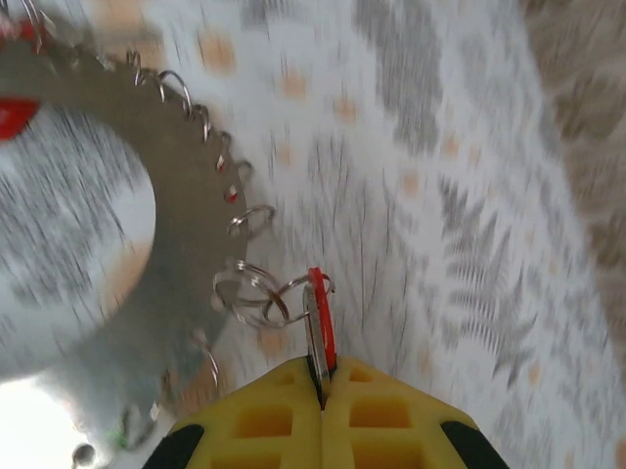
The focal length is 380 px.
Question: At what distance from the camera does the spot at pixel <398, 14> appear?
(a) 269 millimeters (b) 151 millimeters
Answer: (a) 269 millimeters

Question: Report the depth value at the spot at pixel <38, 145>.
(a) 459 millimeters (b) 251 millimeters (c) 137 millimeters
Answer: (c) 137 millimeters

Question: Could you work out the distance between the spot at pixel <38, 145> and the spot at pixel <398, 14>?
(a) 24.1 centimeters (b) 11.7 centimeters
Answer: (a) 24.1 centimeters

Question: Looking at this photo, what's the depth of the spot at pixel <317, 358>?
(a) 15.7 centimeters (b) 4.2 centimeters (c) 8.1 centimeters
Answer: (c) 8.1 centimeters

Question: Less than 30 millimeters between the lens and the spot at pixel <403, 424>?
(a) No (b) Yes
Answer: (a) No

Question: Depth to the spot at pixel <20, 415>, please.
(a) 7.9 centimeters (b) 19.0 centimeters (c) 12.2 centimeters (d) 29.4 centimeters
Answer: (c) 12.2 centimeters

